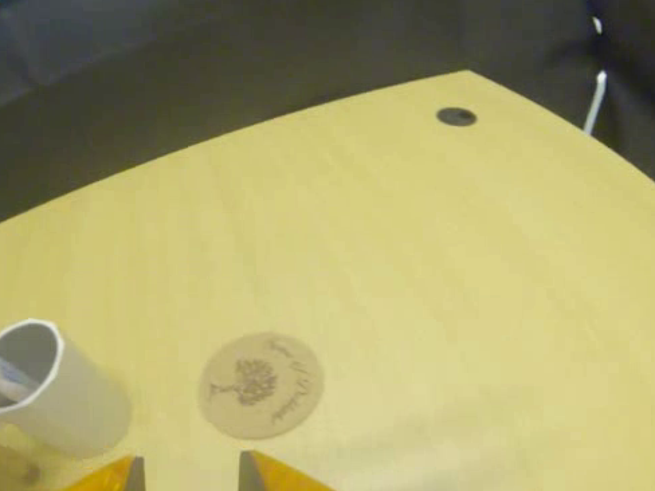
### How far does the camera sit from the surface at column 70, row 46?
49.9 cm

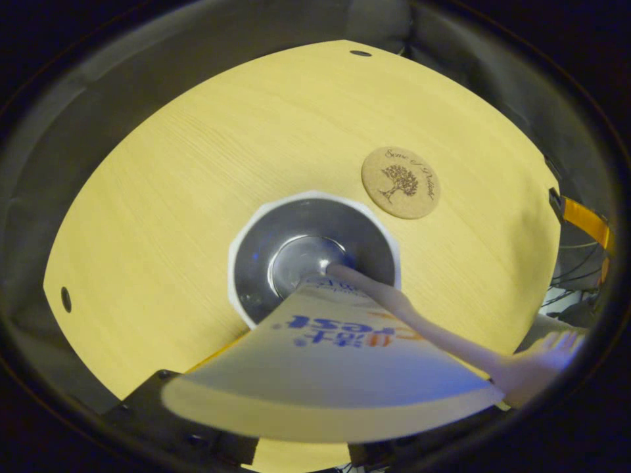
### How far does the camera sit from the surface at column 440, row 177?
23.4 cm

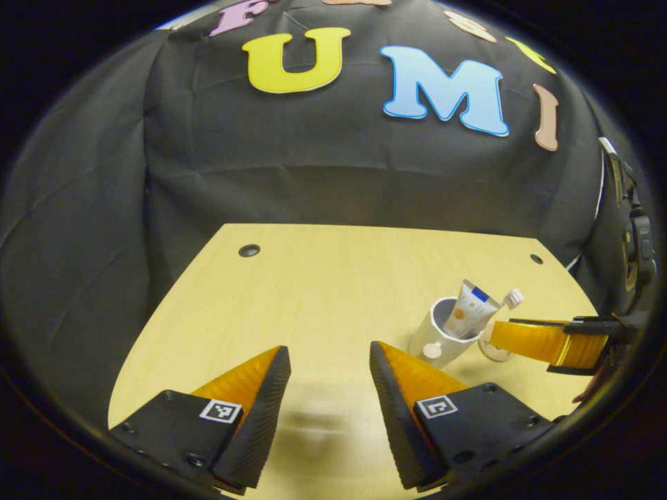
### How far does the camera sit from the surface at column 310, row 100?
55.5 cm

